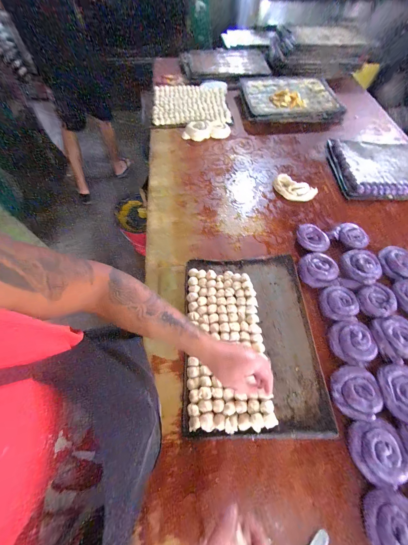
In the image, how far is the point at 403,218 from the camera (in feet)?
2.562

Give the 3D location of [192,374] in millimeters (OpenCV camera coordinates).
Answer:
(-28, 244, 509)

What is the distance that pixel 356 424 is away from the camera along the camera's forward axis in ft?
1.529

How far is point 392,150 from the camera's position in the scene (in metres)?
0.985

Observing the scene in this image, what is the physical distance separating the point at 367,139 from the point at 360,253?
711 millimetres

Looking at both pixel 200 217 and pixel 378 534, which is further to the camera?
pixel 200 217

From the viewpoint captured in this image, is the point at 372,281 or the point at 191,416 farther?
the point at 372,281

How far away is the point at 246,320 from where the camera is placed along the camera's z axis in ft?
1.867

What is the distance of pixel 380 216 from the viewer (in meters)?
0.789

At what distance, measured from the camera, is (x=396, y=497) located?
415mm

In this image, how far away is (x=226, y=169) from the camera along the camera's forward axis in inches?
35.40

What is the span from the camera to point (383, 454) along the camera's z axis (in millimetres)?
434

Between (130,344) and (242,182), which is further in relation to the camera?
(242,182)

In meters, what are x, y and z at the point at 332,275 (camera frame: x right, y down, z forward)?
(0.387, 0.008, 0.637)

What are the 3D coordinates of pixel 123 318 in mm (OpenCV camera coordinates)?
(-130, 74, 342)

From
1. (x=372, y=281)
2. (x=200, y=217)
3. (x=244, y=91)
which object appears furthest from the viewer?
(x=244, y=91)

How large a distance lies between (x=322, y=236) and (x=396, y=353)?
0.374m

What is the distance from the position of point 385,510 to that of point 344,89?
6.641 ft

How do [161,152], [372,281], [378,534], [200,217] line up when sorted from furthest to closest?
[161,152], [200,217], [372,281], [378,534]

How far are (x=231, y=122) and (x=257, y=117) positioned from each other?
0.120 metres

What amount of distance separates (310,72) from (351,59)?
42.9cm

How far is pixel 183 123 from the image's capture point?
1.022 metres

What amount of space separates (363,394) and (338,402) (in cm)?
5.9
